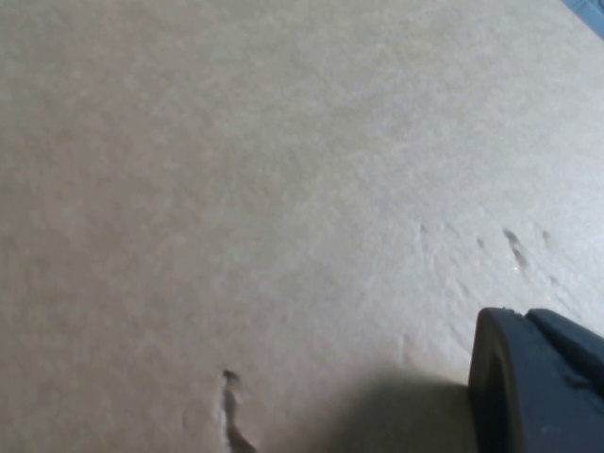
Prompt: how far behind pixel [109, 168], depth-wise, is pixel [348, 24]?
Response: 6.5 centimeters.

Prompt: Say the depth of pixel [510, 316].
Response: 11.4 centimeters.

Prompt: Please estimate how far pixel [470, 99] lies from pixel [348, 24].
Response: 4.3 centimeters.

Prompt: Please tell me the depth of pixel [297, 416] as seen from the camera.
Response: 9.1 centimeters.

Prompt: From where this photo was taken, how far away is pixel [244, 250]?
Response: 10.5 centimeters.

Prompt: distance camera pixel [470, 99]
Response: 17.4 centimeters.

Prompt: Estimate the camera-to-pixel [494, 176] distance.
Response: 15.8 centimeters.

